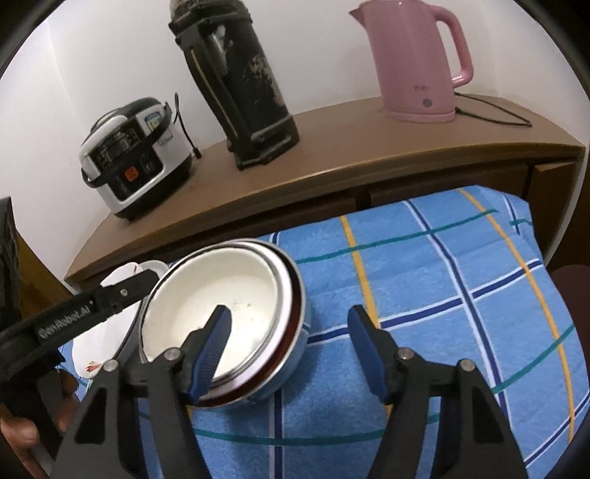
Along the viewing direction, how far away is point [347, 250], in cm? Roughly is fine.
Point [347, 250] is at a depth of 21 centimetres.
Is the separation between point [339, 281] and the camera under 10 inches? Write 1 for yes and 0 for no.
1
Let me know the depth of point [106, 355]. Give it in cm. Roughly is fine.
In camera coordinates, point [106, 355] has a depth of 20 centimetres.
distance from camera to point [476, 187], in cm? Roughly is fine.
From where the picture was taken, point [476, 187] is about 21 centimetres away.
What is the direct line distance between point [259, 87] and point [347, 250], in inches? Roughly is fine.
Straight-line distance, point [259, 87] to point [347, 250]: 10 inches.
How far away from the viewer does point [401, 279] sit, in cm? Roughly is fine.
The camera is separated from point [401, 279] by 17 centimetres.
